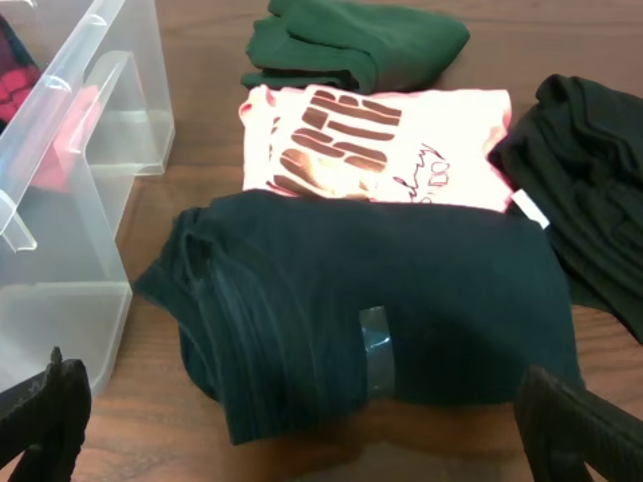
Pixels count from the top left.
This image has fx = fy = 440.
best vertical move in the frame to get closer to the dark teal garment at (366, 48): up
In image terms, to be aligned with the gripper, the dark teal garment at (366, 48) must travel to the left.
